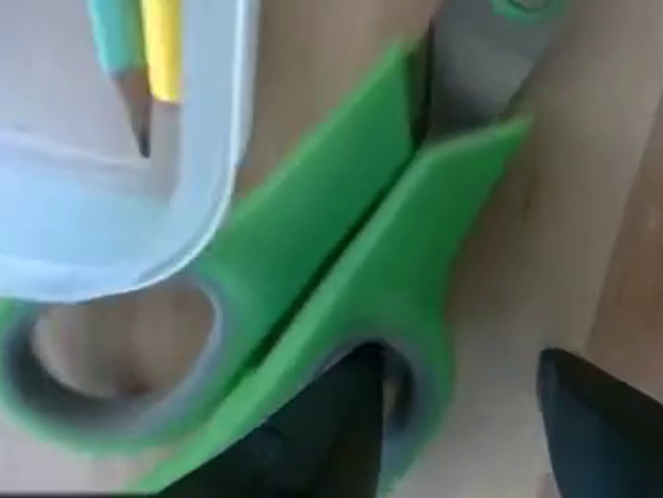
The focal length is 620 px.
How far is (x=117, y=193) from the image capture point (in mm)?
95

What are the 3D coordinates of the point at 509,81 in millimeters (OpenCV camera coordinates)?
(25, -24, 85)

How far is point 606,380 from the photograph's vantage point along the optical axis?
0.278ft

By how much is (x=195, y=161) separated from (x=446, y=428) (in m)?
0.068

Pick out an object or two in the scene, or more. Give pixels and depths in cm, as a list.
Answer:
- scissors [319,277]: 9.2 cm

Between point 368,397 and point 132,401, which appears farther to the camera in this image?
point 132,401

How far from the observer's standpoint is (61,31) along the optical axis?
9.5 centimetres

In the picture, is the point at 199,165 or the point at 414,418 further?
the point at 414,418

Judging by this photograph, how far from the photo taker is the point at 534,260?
0.097 meters

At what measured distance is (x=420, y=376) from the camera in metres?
0.095

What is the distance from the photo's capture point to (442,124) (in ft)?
0.288

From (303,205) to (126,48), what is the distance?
0.034m

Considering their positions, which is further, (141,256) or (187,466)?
(187,466)

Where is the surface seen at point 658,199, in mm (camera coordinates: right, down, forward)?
(51, -8, 90)

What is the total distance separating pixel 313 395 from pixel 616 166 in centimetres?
5.6

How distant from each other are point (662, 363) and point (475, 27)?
2.50 inches

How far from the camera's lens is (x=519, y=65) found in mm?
85

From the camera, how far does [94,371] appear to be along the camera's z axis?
0.116 meters
